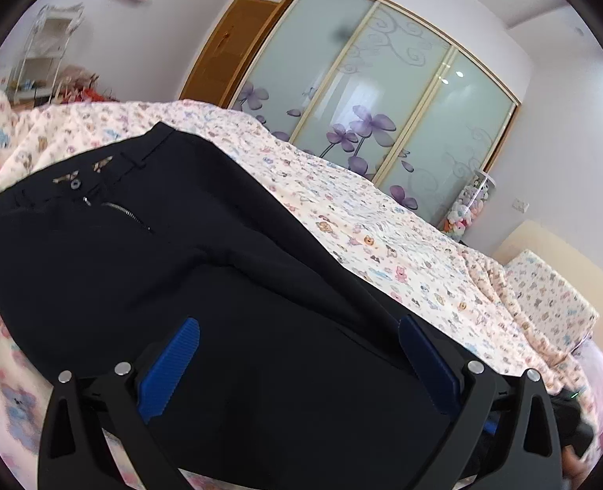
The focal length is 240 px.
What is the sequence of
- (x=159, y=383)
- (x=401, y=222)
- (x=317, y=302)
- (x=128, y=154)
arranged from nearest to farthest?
1. (x=159, y=383)
2. (x=317, y=302)
3. (x=128, y=154)
4. (x=401, y=222)

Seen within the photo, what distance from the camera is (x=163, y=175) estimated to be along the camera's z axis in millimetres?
313

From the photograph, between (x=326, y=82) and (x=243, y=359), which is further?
(x=326, y=82)

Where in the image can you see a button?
[75,184]

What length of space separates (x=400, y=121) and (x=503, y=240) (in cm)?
134.0

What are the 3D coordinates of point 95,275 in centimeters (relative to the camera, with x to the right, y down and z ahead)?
(-16.0, 2.3, 13.7)

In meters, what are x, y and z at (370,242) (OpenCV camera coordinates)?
(0.155, -0.006, 0.527)

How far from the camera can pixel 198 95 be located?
93.75 inches

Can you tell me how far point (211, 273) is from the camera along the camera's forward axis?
0.222 metres

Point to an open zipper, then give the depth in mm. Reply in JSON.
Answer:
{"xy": [124, 211], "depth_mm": 216}

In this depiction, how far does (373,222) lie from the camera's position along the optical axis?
2.411ft

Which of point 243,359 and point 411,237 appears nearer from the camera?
point 243,359

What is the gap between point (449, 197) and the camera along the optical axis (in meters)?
2.030

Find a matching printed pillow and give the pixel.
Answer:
(549, 299)

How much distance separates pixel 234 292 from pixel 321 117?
213.1 centimetres

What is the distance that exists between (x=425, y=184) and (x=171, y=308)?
2.349m

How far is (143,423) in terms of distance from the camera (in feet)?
0.128

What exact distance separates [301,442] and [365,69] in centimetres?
240.8

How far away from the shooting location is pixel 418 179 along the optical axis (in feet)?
6.669

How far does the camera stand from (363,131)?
195.7 cm

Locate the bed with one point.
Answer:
(379,229)
